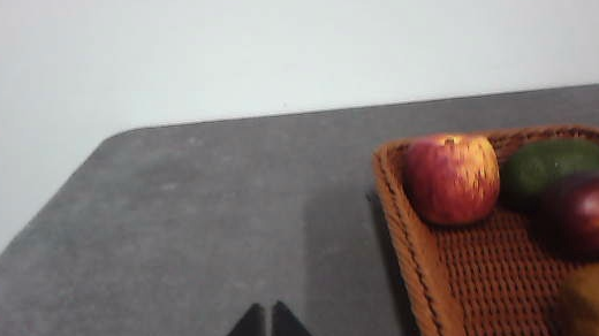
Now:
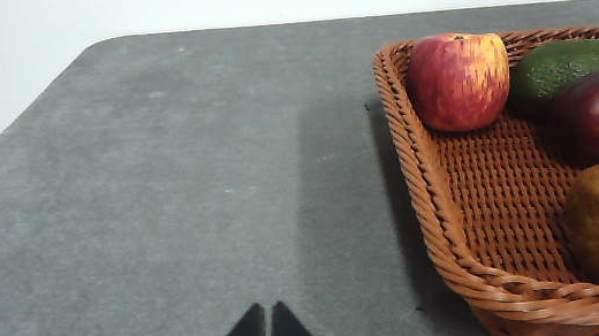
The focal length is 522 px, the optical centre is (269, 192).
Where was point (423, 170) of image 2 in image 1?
[420, 275]
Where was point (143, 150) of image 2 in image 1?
[157, 244]
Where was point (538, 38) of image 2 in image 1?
[525, 136]
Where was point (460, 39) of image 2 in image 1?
[450, 143]
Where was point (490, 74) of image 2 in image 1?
[480, 174]
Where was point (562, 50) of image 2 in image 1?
[547, 150]
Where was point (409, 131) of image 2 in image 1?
[406, 233]
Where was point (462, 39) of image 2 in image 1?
[452, 143]
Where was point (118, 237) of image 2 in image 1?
[134, 335]
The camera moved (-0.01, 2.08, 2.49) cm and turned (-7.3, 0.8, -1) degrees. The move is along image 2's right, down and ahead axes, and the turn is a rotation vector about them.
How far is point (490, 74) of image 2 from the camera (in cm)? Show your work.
Match in image 1: (480, 174)
Lens distortion: small
With the camera's turn undone = (480, 174) rotated by (7.3, -0.8, 1) degrees = (475, 111)
Shift in y = 111 − 74 = 37 px
Pixels from centre = 111 − 192 = -81 px
Depth = (focal length × move down − pixels from centre × move ahead) ÷ shift = (522 × 2.08 − (-81) × 2.49) ÷ 37 = (1085.76 − (-201.69)) ÷ 37 = 1287.45 ÷ 37 = 34.8 cm
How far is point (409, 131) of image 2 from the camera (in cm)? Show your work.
Match in image 1: (406, 233)
Lens distortion: small
With the camera's turn undone = (406, 233) rotated by (7.3, -0.8, 1) degrees = (398, 169)
Shift in y = 169 − 131 = 38 px
Pixels from centre = 169 − 192 = -23 px
Depth = (focal length × move down − pixels from centre × move ahead) ÷ shift = (522 × 2.08 − (-23) × 2.49) ÷ 38 = (1085.76 − (-57.27)) ÷ 38 = 1143.03 ÷ 38 = 30.1 cm
